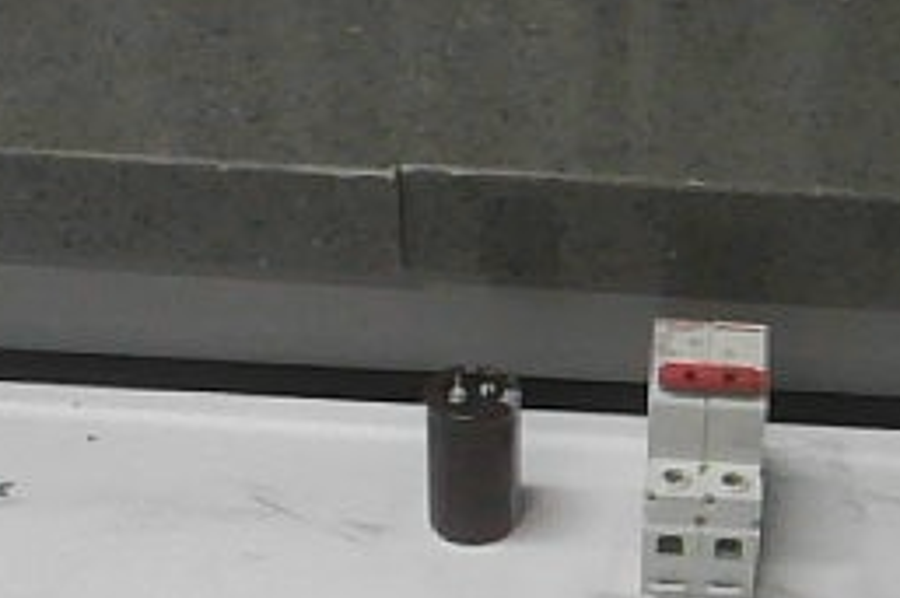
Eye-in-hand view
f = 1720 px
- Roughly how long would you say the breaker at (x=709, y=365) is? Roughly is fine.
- Around 0.08 m, longest side.
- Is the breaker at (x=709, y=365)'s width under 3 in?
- yep
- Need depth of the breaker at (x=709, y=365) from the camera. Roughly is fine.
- Roughly 0.51 m.
